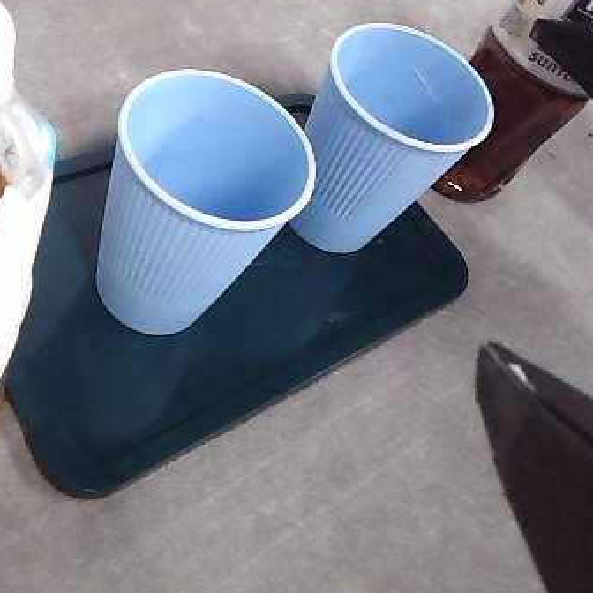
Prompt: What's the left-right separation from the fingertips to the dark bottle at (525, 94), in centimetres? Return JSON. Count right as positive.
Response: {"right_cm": 17.4}

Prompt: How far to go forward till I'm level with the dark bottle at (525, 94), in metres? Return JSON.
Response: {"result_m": 0.319}

